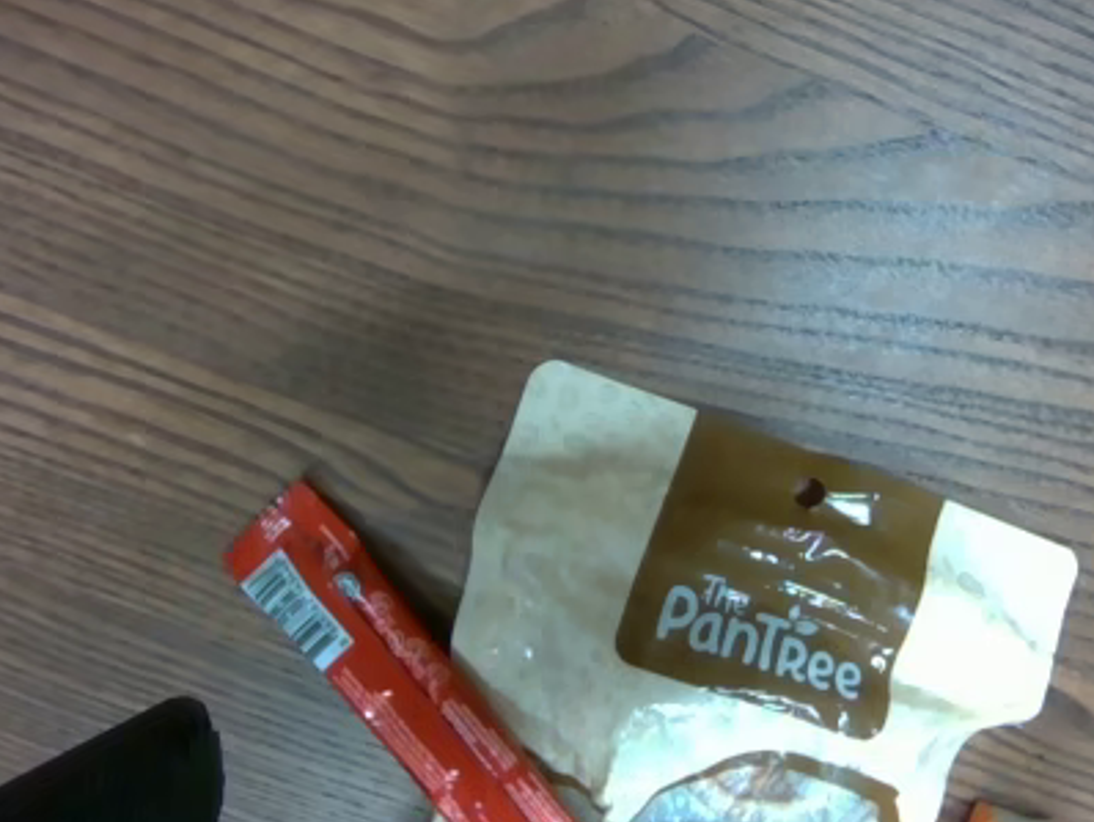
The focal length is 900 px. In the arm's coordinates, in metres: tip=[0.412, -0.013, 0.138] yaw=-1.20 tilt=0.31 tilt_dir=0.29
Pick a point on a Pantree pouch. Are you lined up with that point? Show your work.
Pantree pouch: at (749, 628)
Where the gripper would land: (658, 494)
Offset right in the picture ≈ 0.023 m
Offset up in the picture ≈ -0.032 m
Picture right, in the arm's axes = (cos(yaw), sin(yaw)) = (cos(-1.20), sin(-1.20)) = (0.362, -0.932)
Picture up, in the arm's axes = (-sin(yaw), cos(yaw)) = (0.932, 0.362)
Move = offset right × picture right + offset up × picture up = 0.023 × (0.362, -0.932) + (-0.032) × (0.932, 0.362) = (-0.021, -0.033) m
Goal = tip + move = (0.412, -0.013) + (-0.021, -0.033) = (0.391, -0.046) m
Length of the move = √((-0.021)² + (-0.033)²) = 0.039 m
Lined up (within 0.02 m)? 0.039 ≥ 0.02, so no
